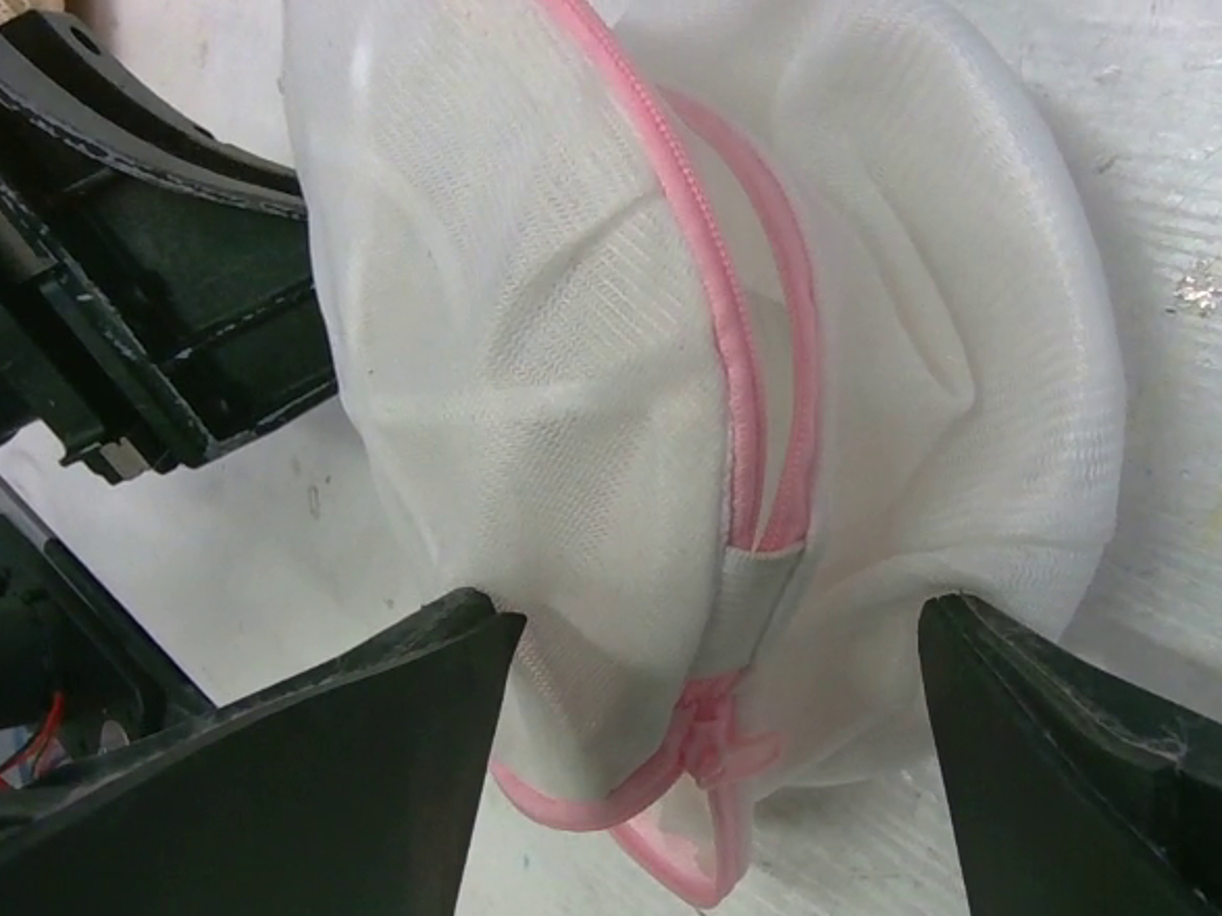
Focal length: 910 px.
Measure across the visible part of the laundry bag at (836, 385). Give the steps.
Real size ~ 11.9 cm
Opposite edges: (376, 478), (1115, 330)
Size in the image = sqrt((1115 - 376)**2 + (478 - 330)**2) = 754 px
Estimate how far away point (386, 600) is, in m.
0.292
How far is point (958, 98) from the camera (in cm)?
14.4
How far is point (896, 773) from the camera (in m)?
0.191
